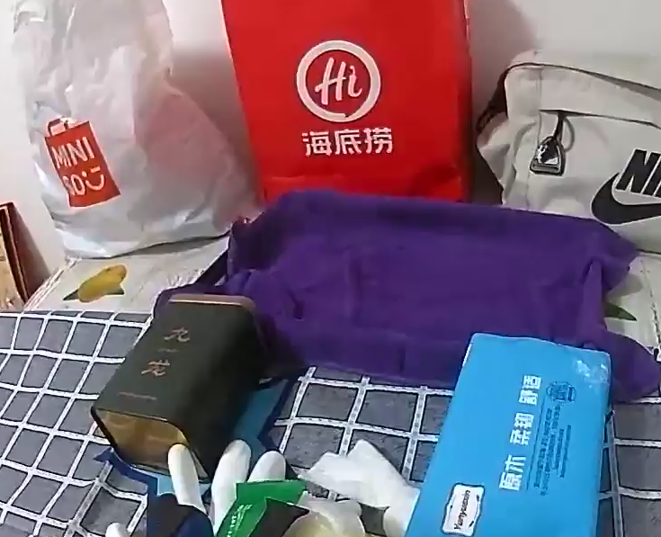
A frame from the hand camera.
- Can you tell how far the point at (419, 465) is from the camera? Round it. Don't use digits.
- thirty-two centimetres
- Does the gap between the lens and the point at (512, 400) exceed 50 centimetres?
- nope
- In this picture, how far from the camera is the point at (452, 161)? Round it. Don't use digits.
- fifty-four centimetres
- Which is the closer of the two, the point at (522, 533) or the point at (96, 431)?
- the point at (522, 533)
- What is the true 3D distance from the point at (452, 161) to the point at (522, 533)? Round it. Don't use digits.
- forty centimetres
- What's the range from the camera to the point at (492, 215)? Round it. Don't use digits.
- fifty-one centimetres
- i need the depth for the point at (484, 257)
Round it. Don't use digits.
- forty-nine centimetres
